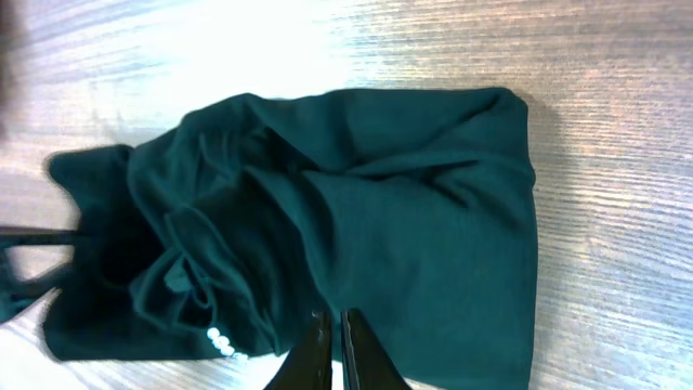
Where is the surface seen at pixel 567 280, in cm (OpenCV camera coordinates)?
(12.0, 4.6, 18.6)

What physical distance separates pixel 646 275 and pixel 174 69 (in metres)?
0.334

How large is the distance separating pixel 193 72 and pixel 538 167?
0.816 ft

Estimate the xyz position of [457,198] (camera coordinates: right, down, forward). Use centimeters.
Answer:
(5.8, 0.2, 17.8)

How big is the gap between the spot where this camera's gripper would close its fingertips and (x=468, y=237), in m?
0.100

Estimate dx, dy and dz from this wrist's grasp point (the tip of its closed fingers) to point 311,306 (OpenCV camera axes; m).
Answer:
(-0.019, 0.031, 0.111)

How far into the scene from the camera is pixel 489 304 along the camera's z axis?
0.174 m

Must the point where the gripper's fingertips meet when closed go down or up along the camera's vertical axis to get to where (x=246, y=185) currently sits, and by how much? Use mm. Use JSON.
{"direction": "up", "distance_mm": 39}

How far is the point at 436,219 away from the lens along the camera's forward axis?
0.177 m

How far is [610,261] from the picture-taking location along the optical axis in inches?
6.95

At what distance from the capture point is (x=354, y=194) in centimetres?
19.0

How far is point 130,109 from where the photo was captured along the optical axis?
308 millimetres

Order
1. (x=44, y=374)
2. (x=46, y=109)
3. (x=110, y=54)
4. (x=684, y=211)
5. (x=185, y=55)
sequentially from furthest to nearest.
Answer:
1. (x=44, y=374)
2. (x=46, y=109)
3. (x=110, y=54)
4. (x=185, y=55)
5. (x=684, y=211)

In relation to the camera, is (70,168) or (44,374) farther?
(44,374)

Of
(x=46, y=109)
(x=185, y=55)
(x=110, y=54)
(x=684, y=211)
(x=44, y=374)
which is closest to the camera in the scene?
(x=684, y=211)

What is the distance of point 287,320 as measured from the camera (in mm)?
197

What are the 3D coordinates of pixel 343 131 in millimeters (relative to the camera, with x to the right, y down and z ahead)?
(0, -36, 203)

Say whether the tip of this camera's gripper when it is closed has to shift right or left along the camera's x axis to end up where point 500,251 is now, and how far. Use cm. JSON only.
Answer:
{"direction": "right", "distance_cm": 7.6}

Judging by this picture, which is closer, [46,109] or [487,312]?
[487,312]

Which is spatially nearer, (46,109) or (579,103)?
(579,103)

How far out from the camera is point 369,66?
8.35 inches

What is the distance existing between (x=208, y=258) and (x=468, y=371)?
15.0cm

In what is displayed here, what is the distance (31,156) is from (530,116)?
19.28 inches

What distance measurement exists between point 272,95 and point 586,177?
7.65 inches

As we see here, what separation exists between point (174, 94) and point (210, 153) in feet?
0.330

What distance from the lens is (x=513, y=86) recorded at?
0.182m

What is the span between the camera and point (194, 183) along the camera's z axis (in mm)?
236
